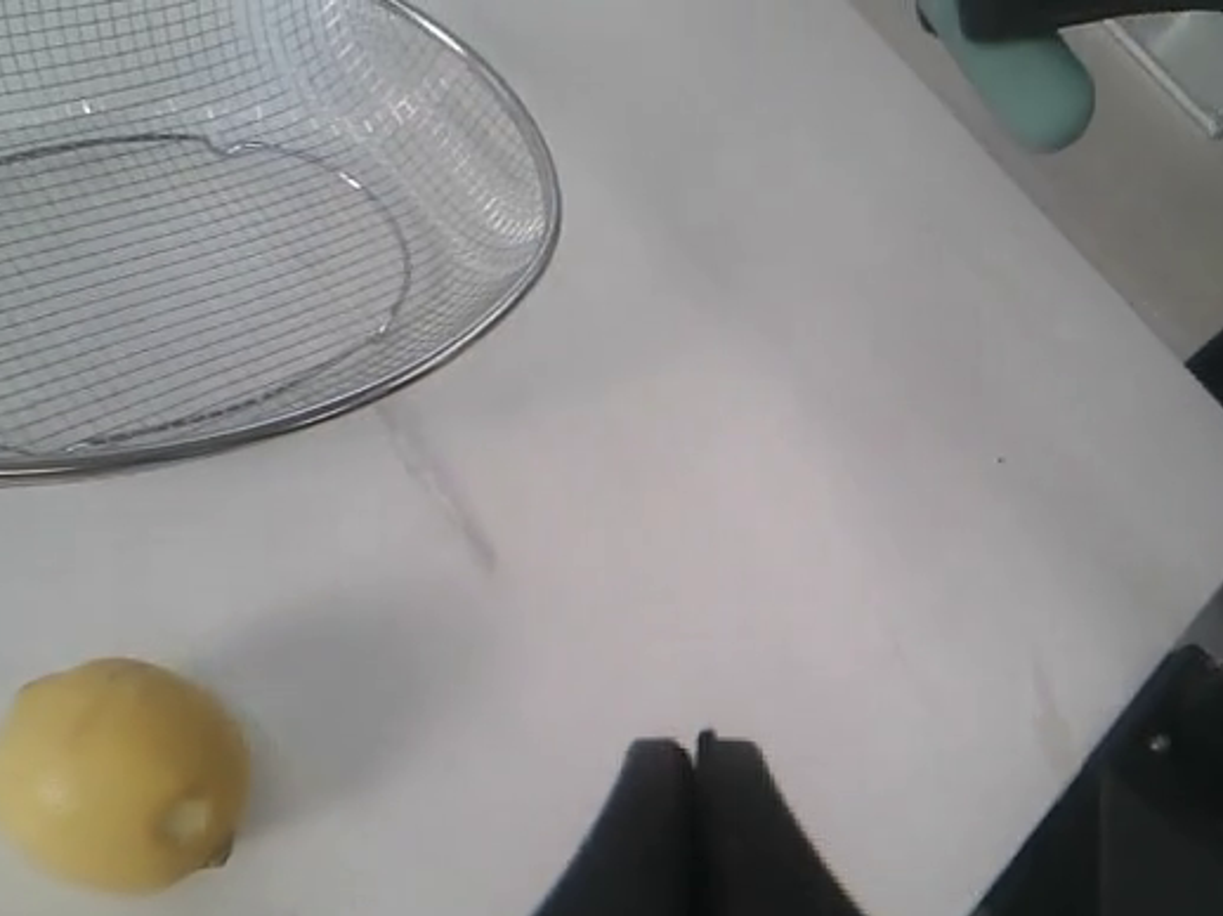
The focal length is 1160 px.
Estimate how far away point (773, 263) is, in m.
0.618
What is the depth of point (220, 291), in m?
0.434
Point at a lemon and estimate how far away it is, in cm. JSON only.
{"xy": [116, 766], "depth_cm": 28.0}
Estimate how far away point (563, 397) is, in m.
0.491
